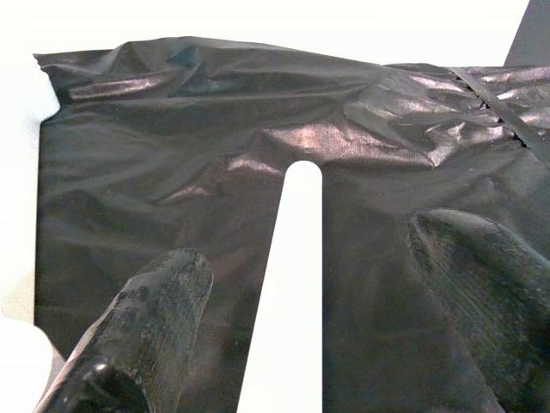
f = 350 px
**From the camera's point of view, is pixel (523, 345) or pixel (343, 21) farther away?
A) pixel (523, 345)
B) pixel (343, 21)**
B

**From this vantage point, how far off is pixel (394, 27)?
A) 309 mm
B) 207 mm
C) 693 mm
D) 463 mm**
D

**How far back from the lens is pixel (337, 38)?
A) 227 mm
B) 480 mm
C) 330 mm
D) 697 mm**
B

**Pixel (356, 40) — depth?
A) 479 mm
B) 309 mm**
A

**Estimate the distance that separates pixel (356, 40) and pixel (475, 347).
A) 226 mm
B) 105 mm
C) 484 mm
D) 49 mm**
C

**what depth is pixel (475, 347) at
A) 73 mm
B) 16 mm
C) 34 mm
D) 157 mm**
A

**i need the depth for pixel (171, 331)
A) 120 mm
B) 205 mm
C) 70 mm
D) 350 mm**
C

